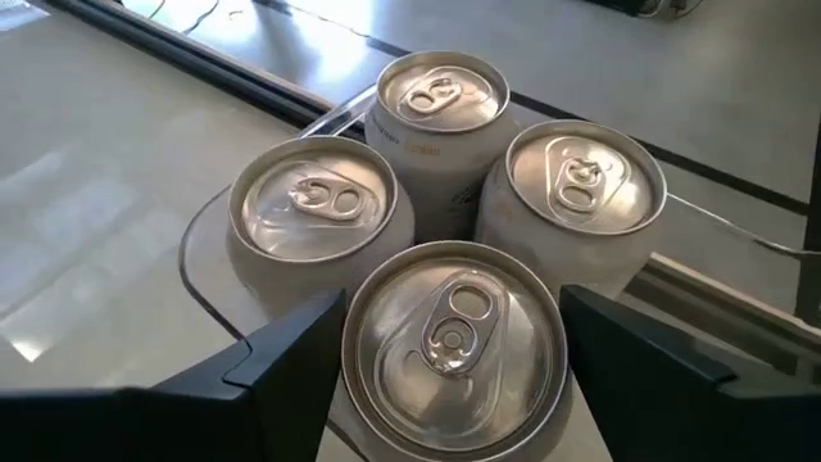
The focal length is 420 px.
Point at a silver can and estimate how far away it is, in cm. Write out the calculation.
Position in the image: (454, 342)
Endpoints: (343, 350), (566, 350)
Span in the image = 566 − 343 = 223 px
Real span ≈ 5.0 cm
Distance from the camera = focal length × real span / span in the image = 420 × 5.0 / 223 = 9.4 cm
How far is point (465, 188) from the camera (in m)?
0.173
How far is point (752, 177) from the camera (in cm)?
159.3
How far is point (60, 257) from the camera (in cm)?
26.9
